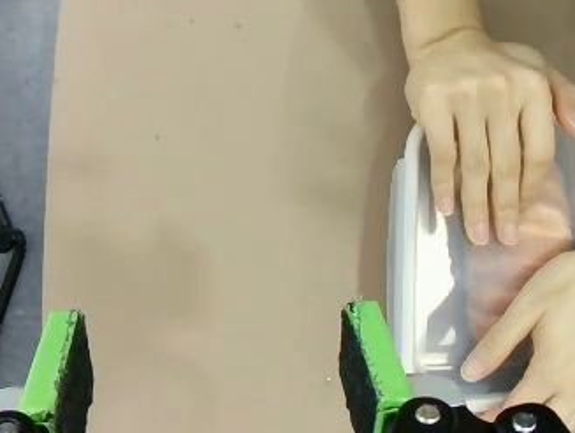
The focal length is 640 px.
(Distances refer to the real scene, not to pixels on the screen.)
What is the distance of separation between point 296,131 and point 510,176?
0.155 metres

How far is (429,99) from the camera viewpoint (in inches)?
13.19

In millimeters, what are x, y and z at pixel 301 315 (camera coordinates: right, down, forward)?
(10, 67, 429)

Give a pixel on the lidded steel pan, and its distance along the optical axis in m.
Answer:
(426, 303), 0.391 m

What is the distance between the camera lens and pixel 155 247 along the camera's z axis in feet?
1.388

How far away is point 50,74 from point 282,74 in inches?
43.11

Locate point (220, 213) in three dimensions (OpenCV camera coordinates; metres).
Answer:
(-0.045, -0.002, 0.426)

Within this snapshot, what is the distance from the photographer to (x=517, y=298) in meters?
0.347

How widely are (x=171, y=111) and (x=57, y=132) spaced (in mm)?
82

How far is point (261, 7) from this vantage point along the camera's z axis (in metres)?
0.431

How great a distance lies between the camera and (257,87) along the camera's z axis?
1.409 ft

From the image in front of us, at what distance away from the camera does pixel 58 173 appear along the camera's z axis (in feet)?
1.377

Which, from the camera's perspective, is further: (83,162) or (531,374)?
(83,162)

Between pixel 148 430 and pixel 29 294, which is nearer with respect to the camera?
pixel 148 430

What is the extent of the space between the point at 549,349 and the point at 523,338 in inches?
0.80

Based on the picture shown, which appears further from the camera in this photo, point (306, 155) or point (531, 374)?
point (306, 155)

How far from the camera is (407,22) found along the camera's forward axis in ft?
1.207

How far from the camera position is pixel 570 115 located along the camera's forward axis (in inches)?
13.50
